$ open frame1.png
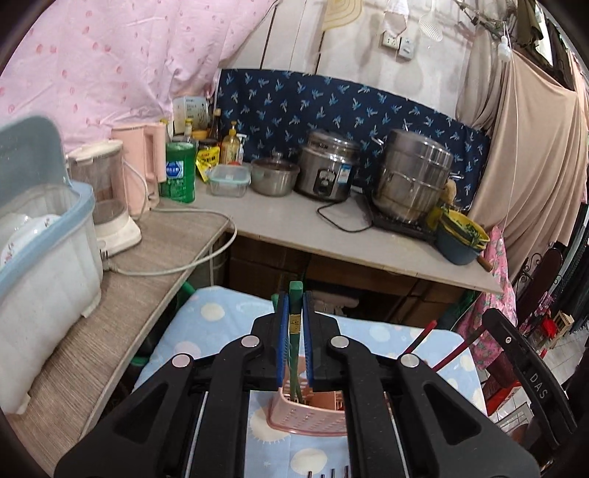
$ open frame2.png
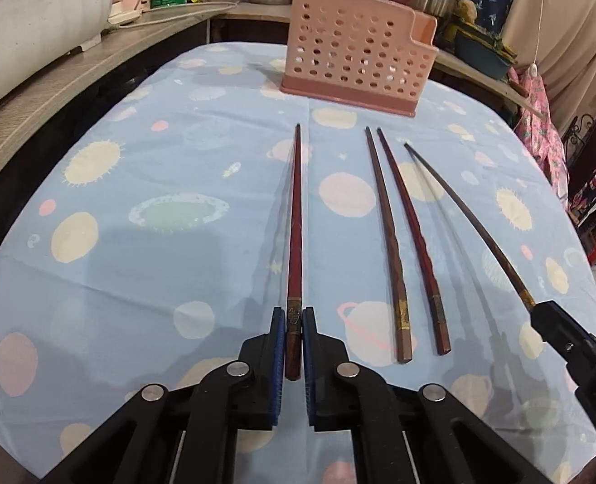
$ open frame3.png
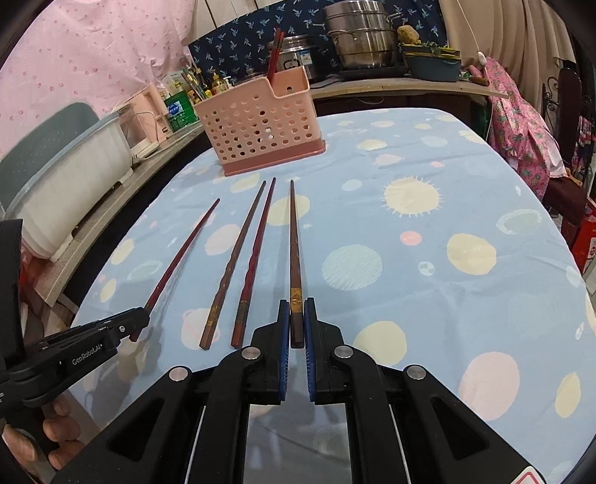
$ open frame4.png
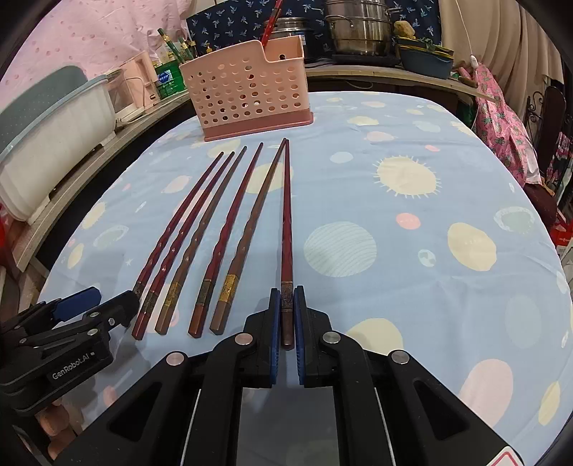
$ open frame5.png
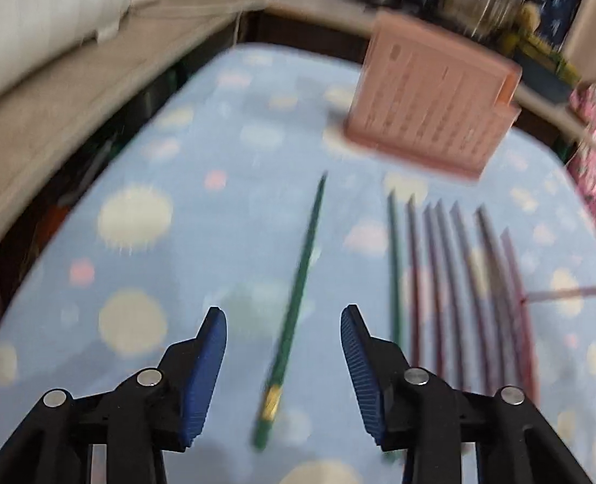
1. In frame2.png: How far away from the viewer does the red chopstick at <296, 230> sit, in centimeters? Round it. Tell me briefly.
Roughly 18 centimetres.
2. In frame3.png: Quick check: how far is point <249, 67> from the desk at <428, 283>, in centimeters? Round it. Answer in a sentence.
It's about 146 centimetres.
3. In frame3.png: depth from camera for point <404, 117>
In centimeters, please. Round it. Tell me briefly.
Roughly 40 centimetres.
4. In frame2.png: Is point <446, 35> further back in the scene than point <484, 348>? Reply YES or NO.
YES
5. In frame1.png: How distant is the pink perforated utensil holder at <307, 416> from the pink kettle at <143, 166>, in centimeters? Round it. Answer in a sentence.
The distance is about 60 centimetres.
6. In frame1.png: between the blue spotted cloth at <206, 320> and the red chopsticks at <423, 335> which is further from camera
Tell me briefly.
Looks like the blue spotted cloth.
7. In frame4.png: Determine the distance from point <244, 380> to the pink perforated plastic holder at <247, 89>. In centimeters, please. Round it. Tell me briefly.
Around 33 centimetres, point to point.
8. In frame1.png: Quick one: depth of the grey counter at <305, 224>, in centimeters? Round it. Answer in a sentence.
It's roughly 70 centimetres from the lens.
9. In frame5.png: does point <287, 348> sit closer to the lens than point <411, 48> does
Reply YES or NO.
YES
